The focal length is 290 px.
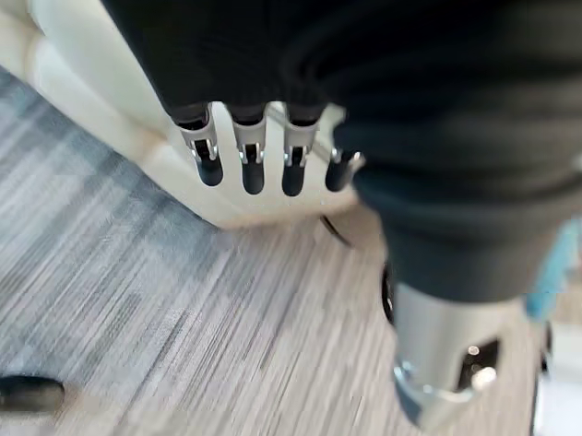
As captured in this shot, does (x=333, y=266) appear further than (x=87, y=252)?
Yes

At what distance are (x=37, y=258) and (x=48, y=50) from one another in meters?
0.34

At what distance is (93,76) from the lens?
0.47 meters

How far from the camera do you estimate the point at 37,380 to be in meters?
0.47

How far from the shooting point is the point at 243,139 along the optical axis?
0.513ft

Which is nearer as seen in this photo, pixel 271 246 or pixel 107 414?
pixel 107 414

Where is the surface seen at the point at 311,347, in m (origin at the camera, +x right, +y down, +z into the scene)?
(0.062, 0.397, 0.855)

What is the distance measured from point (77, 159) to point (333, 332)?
80.5cm

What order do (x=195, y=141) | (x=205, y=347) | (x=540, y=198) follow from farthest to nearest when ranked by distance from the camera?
1. (x=205, y=347)
2. (x=195, y=141)
3. (x=540, y=198)

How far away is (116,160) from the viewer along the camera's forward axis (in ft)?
1.96

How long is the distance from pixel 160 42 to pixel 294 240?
2.542ft

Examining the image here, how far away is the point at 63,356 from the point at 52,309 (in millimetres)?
86

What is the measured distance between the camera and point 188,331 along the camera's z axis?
640 millimetres

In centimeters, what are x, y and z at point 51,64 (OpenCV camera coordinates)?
(-39.0, -25.0, 49.2)

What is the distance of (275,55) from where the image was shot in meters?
0.07

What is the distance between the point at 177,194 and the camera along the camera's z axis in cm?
63.4

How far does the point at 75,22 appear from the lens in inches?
14.93

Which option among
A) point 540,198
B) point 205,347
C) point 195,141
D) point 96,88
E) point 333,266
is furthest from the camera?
point 333,266

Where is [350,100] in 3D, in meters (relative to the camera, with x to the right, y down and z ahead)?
(0.012, -0.024, 0.062)

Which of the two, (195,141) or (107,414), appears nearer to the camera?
(195,141)

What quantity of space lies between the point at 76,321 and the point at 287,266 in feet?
1.58

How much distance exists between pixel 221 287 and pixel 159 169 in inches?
11.83

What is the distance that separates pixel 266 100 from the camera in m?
0.09
